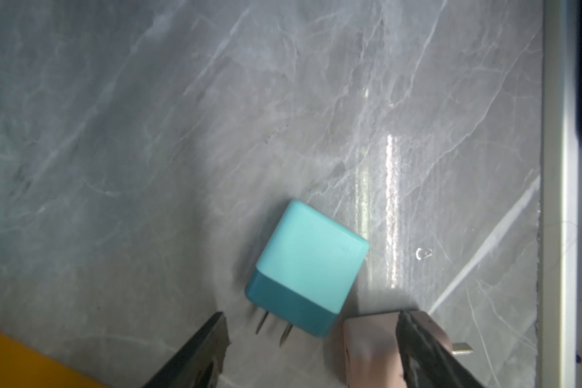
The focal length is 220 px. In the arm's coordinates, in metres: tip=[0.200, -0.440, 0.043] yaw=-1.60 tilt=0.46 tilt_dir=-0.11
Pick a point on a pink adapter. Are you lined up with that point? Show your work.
Pink adapter: at (371, 350)
Spot straight below the gripper: (313, 321)
Gap right in the picture ≈ 0.025 m
Gap up in the picture ≈ -0.014 m
Picture right, in the arm's axes = (cos(yaw), sin(yaw)) = (cos(-1.60), sin(-1.60)) = (-0.029, -1.000)
Picture up, in the arm's axes = (-sin(yaw), cos(yaw)) = (1.000, -0.029)
Move = gap right × picture right + gap up × picture up = 0.025 × (-0.029, -1.000) + (-0.014) × (1.000, -0.029) = (-0.015, -0.025) m
New position = tip + move = (0.200, -0.440) + (-0.015, -0.025) = (0.185, -0.465) m
Distance to move = √((-0.015)² + (-0.025)²) = 0.029 m
Lined up (within 0.02 m)? 0.029 ≥ 0.02, so no
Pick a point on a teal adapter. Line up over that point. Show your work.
Teal adapter: at (308, 267)
Spot straight below the gripper: (313, 321)
Gap right in the picture ≈ -0.003 m
Gap up in the picture ≈ 0.021 m
Picture right, in the arm's axes = (cos(yaw), sin(yaw)) = (cos(-1.60), sin(-1.60)) = (-0.029, -1.000)
Picture up, in the arm's axes = (-sin(yaw), cos(yaw)) = (1.000, -0.029)
Move = gap right × picture right + gap up × picture up = -0.003 × (-0.029, -1.000) + 0.021 × (1.000, -0.029) = (0.021, 0.002) m
New position = tip + move = (0.200, -0.440) + (0.021, 0.002) = (0.221, -0.438) m
Distance to move = √(0.021² + 0.002²) = 0.021 m
Already lined up (within 0.02 m)? 0.021 ≥ 0.02, so no
